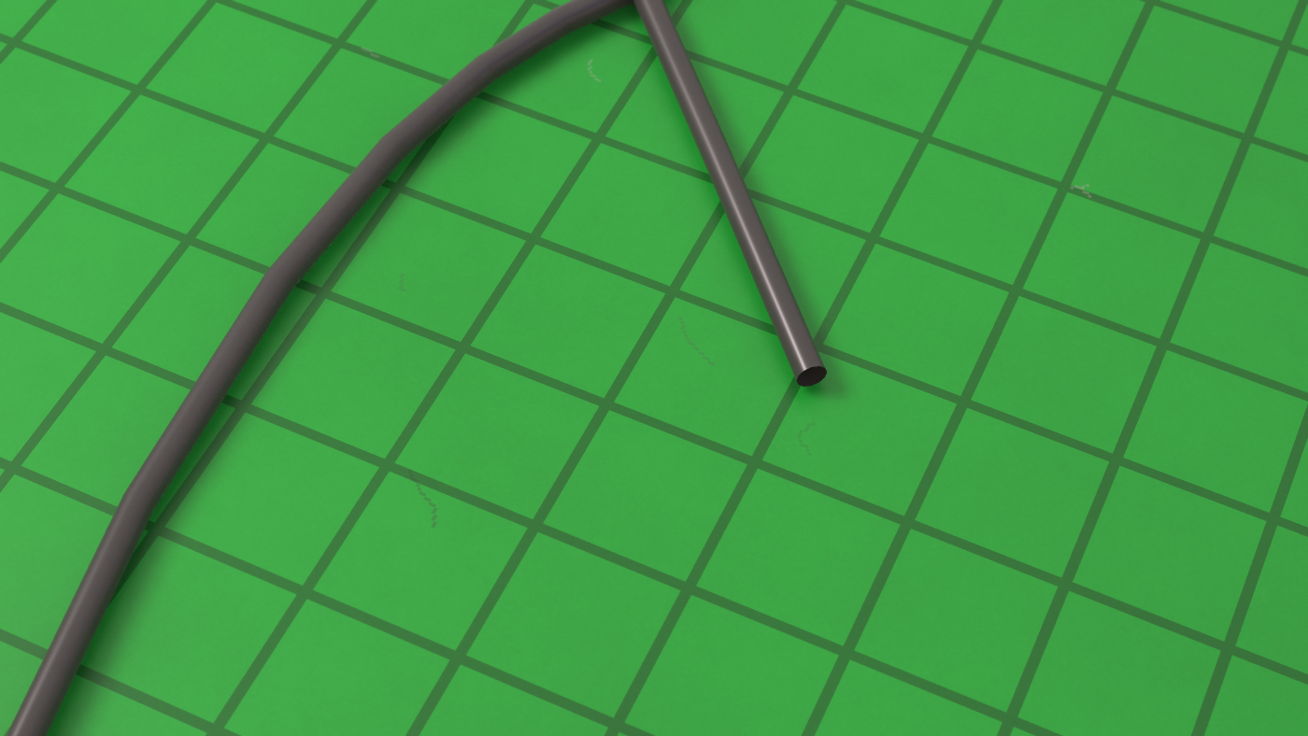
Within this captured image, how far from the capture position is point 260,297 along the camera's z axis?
1.270 ft

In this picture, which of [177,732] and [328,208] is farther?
[328,208]

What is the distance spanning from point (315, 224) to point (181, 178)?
0.029m

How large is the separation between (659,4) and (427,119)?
0.051m

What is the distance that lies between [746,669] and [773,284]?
72 mm

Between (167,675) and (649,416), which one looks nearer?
(167,675)

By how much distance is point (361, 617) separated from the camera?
357 millimetres

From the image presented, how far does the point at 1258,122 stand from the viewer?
428mm

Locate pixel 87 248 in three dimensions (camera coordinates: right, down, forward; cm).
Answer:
(-9.7, -2.0, 39.9)

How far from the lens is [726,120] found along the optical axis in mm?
423

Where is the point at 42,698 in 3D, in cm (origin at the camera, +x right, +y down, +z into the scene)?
(-9.0, 4.8, 34.1)

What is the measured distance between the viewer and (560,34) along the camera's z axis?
0.430m

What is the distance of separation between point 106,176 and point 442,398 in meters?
0.077

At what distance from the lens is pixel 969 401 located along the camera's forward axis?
15.22 inches

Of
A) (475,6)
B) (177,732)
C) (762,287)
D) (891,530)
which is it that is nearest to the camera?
(177,732)

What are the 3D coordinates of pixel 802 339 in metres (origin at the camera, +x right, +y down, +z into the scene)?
(0.025, -0.005, 0.386)

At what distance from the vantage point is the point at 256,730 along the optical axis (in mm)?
345

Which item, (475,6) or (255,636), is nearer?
(255,636)

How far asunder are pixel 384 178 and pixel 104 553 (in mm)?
89

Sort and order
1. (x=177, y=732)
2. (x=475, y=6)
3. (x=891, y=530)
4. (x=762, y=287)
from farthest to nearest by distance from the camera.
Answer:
(x=475, y=6), (x=762, y=287), (x=891, y=530), (x=177, y=732)

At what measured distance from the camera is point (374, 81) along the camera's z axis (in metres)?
0.425

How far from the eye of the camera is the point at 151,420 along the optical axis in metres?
0.378
